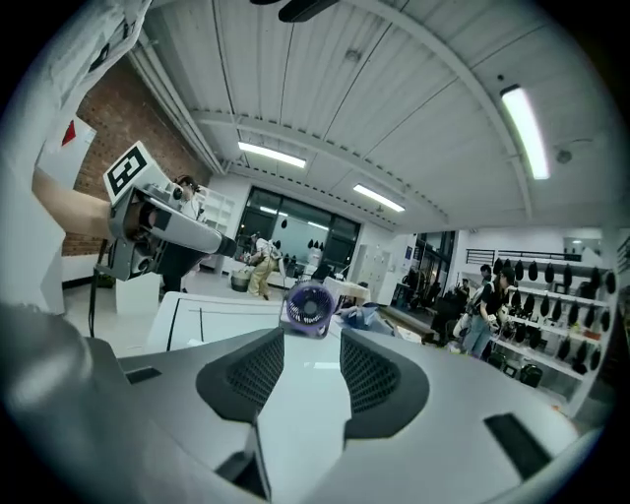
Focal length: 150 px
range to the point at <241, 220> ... 3.86 m
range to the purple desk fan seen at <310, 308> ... 0.44 m
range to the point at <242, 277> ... 2.80 m
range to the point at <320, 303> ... 0.45 m
